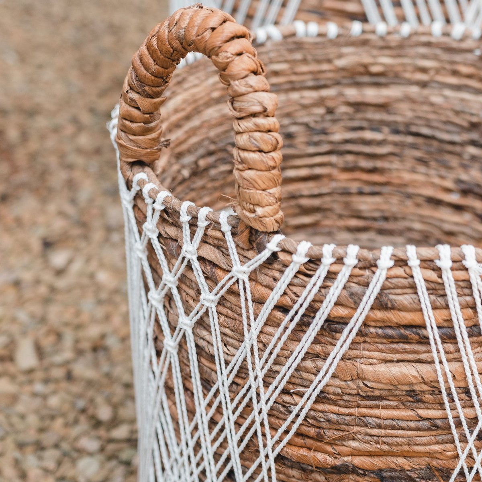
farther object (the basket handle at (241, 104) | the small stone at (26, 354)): small stone
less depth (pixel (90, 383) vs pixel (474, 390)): pixel (474, 390)
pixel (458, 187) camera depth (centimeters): 82
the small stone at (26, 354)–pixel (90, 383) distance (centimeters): 7
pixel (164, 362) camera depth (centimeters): 57
